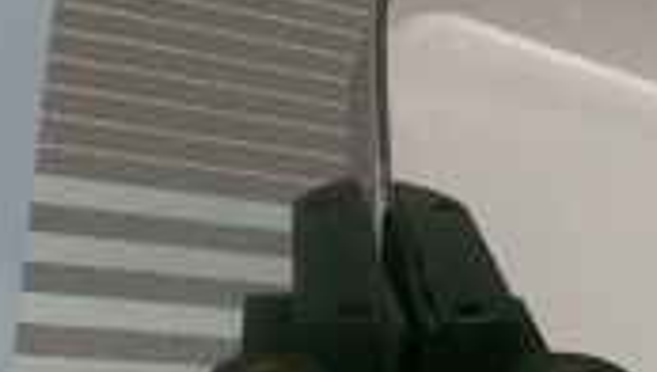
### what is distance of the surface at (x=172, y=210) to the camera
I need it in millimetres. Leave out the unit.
320

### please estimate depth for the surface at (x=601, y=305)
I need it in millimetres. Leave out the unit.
193

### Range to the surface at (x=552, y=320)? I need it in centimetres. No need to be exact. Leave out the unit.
19

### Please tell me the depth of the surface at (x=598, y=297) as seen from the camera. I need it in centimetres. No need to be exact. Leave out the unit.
19

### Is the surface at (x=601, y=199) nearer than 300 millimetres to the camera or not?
Yes.

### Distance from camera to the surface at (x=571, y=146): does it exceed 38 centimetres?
No.

